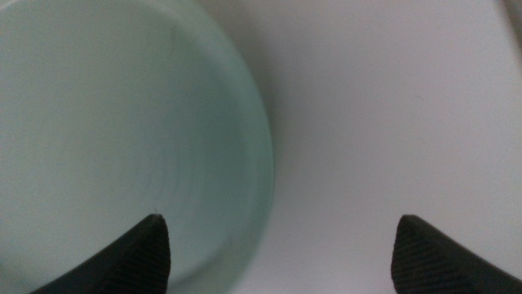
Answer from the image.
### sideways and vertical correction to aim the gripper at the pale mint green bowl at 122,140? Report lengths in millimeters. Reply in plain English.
Jog 77 millimetres to the left and 10 millimetres up.

